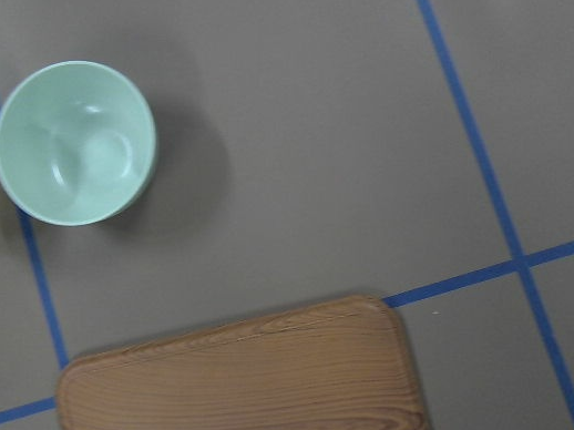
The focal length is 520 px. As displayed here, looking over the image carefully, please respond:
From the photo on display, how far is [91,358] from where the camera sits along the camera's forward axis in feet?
1.424

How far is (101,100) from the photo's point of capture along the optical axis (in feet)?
1.457

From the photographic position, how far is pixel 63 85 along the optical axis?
1.410 ft

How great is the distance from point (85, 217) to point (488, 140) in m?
0.342

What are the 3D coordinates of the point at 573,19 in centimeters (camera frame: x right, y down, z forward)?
(24.3, -16.6, 45.2)

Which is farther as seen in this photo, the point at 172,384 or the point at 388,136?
the point at 388,136

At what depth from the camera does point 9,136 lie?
41.8 centimetres

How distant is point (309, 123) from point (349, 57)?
6.9cm

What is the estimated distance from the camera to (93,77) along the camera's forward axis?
0.424 meters

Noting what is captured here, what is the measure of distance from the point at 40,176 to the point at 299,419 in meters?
0.297

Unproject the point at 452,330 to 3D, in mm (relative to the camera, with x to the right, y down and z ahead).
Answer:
(136, 95, 427)

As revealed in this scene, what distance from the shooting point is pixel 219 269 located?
1.460 ft

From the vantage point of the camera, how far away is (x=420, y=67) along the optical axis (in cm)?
45.6

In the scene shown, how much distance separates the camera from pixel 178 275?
44.7 centimetres

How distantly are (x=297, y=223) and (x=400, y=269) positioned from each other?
9.5 cm

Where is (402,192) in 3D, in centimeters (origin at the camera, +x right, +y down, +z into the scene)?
(9.8, -1.9, 44.4)

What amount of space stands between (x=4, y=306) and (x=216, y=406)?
214 mm

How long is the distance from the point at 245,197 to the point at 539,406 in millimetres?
294

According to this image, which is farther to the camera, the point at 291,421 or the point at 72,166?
the point at 72,166

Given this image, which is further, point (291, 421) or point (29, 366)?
point (29, 366)

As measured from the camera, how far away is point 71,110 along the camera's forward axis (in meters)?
0.448
